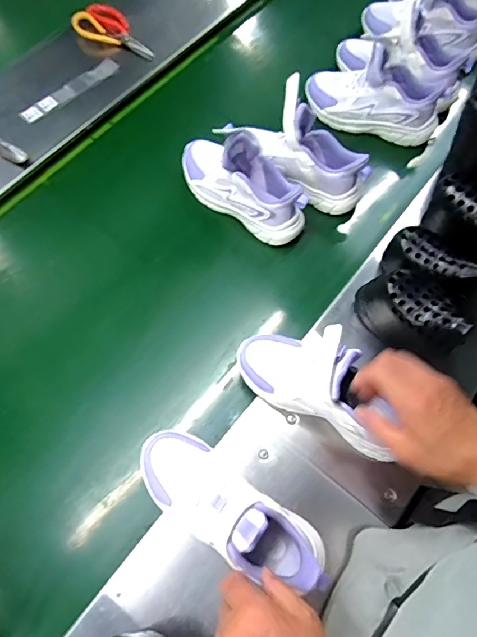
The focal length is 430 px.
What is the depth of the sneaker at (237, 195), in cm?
71.0
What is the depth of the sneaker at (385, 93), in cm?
78.2
